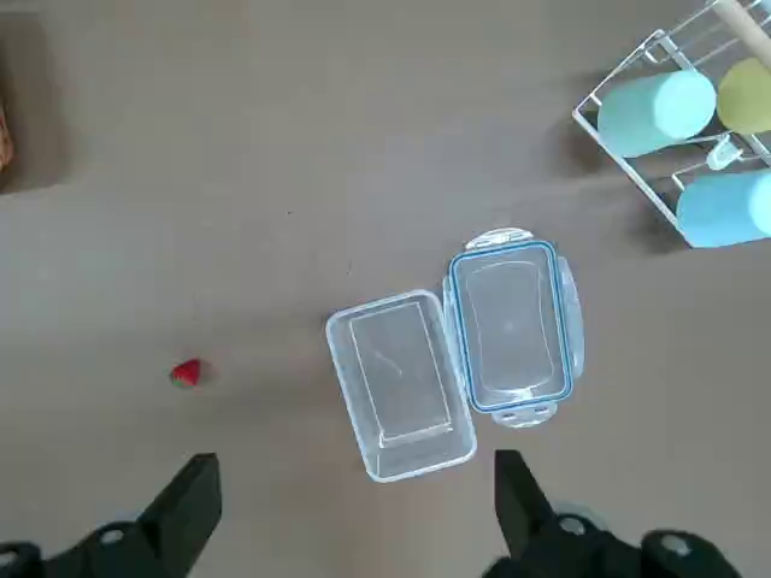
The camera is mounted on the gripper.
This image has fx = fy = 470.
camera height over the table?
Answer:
It's 0.568 m up.
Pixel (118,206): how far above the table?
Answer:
It's 0.000 m up.
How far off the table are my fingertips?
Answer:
I'd estimate 0.419 m.
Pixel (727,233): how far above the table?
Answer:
Its height is 0.118 m.
